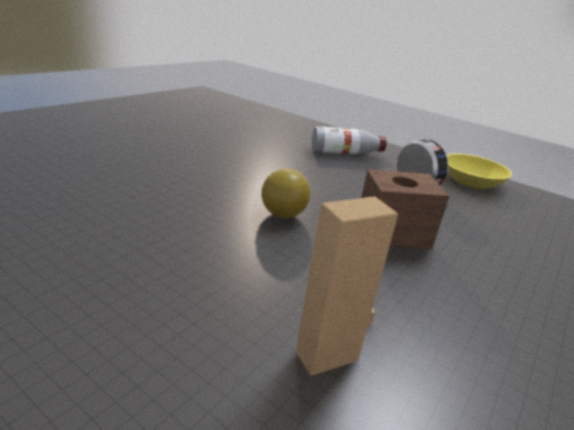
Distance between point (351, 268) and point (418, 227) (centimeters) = 26
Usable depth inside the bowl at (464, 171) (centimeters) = 3
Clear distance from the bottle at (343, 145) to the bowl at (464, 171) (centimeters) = 11
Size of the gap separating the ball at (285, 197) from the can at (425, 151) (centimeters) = 22
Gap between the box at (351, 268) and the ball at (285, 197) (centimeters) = 20
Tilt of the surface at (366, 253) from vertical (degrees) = 0
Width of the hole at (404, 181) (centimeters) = 3
